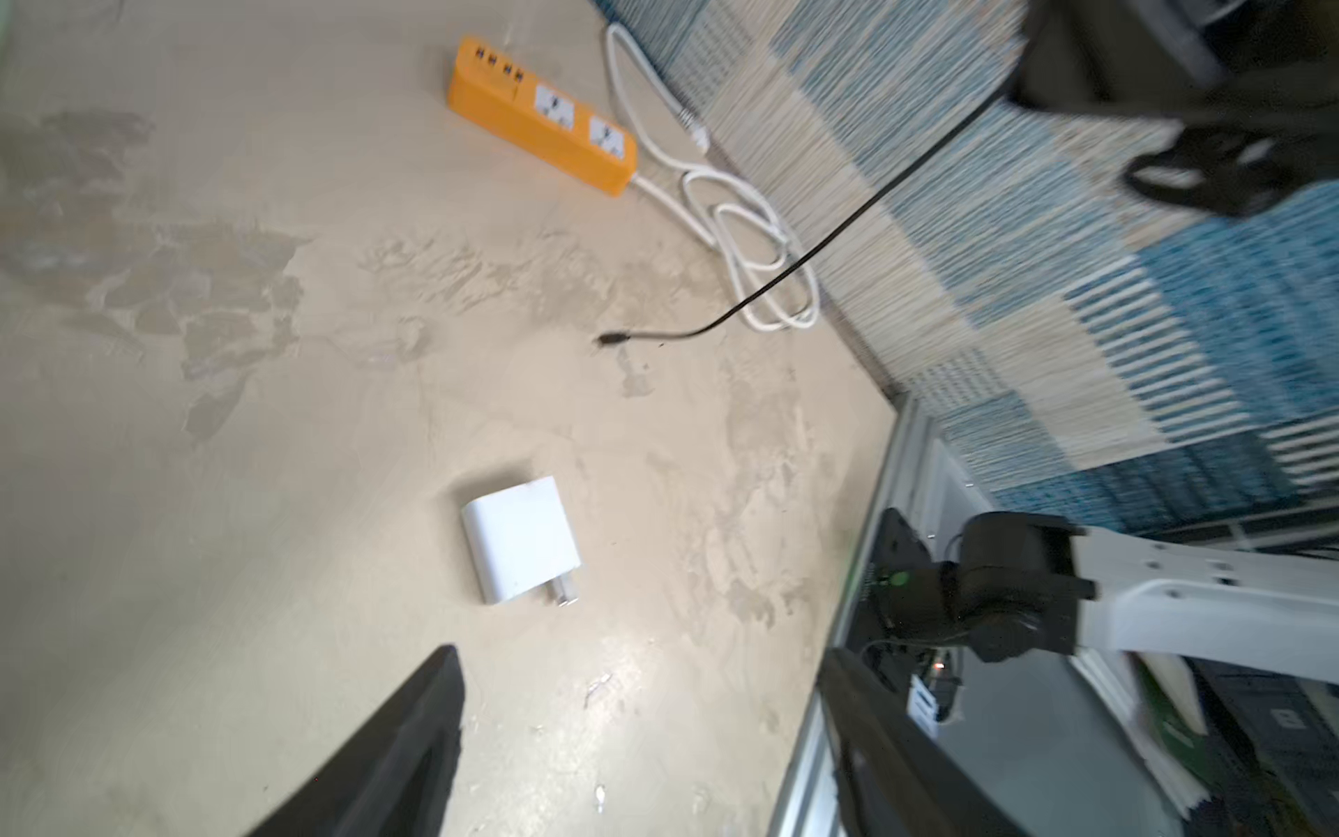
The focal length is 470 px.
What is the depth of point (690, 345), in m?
0.430
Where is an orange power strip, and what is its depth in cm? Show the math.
Position in the image: (544, 121)
Endpoints: (522, 149), (559, 91)
Span in pixels = sqrt((559 - 522)^2 + (149 - 91)^2) = 69 px
Actual span ≈ 5.9 cm
Distance from the camera = focal length * actual span / span in pixels = 470 * 5.9 / 69 = 40.2 cm
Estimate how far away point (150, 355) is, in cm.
21.4
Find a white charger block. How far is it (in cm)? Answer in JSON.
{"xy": [521, 539], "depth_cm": 25.5}
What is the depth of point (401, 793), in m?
0.073
